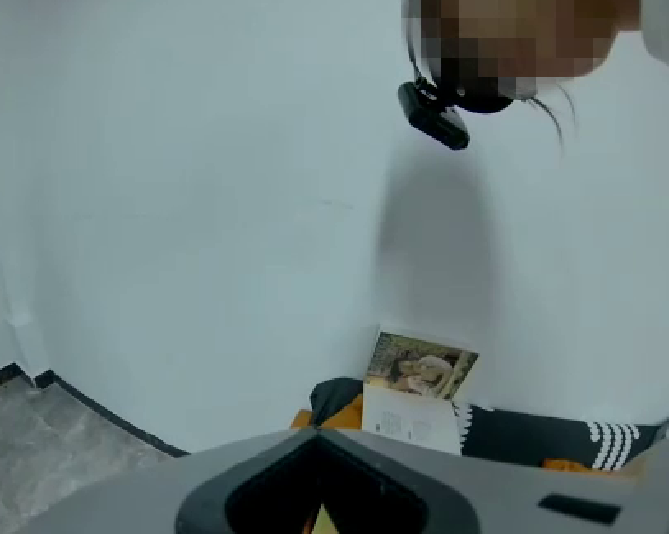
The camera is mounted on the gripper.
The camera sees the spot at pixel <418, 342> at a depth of 460 mm.
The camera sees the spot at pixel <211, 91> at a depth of 458 mm.
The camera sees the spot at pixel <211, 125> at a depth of 471 mm.
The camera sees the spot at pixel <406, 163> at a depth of 445 mm.
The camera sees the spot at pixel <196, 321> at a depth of 556 mm.
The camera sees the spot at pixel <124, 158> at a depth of 500 mm.
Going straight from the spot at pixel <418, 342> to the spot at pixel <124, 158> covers 825 mm.
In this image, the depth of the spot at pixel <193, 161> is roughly 487 mm.
